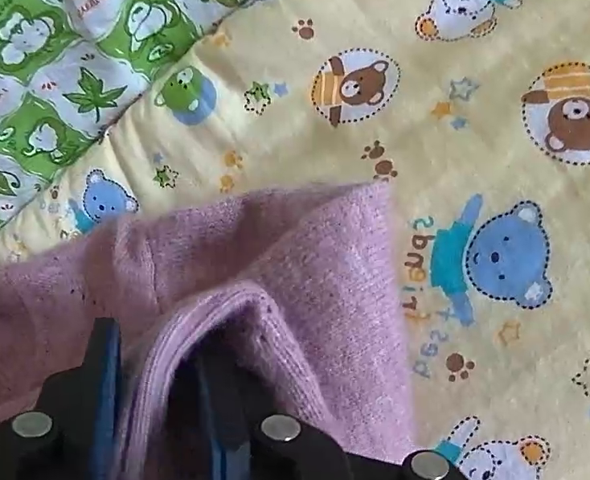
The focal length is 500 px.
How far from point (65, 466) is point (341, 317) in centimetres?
6.9

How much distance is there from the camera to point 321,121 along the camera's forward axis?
0.160 meters

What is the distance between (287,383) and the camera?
106 millimetres

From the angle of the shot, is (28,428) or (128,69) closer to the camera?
(28,428)

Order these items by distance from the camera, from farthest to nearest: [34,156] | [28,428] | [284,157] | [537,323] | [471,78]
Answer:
[34,156] > [284,157] > [471,78] > [537,323] > [28,428]

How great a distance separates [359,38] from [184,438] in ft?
0.424

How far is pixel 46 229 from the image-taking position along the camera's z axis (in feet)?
0.691

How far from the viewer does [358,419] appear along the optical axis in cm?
11.0

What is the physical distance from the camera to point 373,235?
125 millimetres

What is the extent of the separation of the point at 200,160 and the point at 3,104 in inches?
3.57

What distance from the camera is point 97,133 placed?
8.06 inches

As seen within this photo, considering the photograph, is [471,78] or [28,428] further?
[471,78]

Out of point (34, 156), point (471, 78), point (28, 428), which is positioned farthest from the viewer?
point (34, 156)

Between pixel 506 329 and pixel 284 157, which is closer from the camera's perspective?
pixel 506 329

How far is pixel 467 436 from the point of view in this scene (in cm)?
11.5

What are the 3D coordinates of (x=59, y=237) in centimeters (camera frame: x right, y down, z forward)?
(-10.7, 0.0, 20.8)

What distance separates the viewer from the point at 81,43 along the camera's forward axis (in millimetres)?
166

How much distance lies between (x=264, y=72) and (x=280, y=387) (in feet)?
0.361

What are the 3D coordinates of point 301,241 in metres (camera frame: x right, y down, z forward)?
(0.002, 0.000, 0.123)

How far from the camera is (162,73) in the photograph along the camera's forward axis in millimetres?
188

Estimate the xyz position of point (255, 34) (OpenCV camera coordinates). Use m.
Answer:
(-0.012, -0.073, 0.166)

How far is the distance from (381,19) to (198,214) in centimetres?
8.8

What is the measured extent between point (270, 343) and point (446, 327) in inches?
1.86
